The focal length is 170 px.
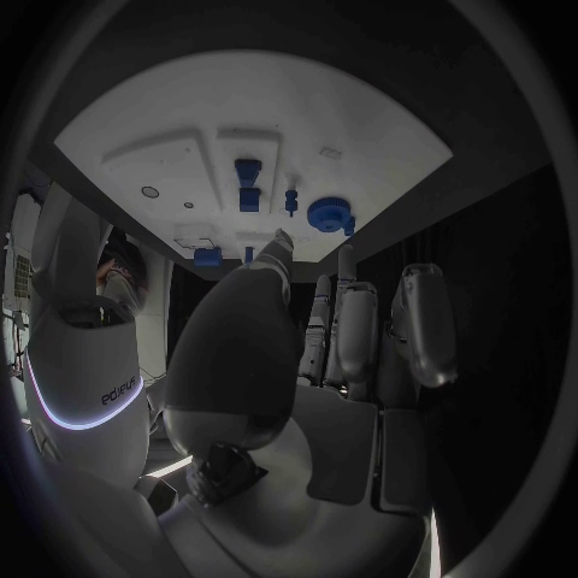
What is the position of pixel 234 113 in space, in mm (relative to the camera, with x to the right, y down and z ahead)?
(-40, -98, 85)

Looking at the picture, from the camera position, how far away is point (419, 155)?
0.104 m

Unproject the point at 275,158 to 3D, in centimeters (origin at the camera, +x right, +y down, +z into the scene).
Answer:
(-1.4, -8.7, 12.0)

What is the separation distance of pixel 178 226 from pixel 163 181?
0.373ft

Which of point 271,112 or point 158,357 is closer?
point 271,112

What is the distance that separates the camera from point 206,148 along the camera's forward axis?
0.354 feet

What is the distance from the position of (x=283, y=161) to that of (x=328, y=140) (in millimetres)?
43

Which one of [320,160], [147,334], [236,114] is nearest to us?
[236,114]

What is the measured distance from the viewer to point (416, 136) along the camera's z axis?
0.289 feet

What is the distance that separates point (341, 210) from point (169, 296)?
163.6 cm

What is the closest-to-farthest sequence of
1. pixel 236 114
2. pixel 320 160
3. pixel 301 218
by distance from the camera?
pixel 236 114 → pixel 320 160 → pixel 301 218

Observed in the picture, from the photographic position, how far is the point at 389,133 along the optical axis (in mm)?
94

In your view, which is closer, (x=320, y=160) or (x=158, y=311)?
(x=320, y=160)

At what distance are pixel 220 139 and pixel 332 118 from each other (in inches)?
3.29

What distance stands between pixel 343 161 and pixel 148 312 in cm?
177.9

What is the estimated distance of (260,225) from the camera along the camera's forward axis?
0.246 m

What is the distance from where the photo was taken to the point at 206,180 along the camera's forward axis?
134 millimetres

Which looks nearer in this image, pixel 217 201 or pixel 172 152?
pixel 172 152

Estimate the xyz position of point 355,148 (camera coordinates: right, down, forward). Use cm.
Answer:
(5.5, -9.7, 11.5)

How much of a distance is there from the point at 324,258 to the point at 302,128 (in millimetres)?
297

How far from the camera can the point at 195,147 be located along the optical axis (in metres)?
0.098

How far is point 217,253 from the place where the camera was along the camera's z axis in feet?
1.054

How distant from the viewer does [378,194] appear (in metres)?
0.167
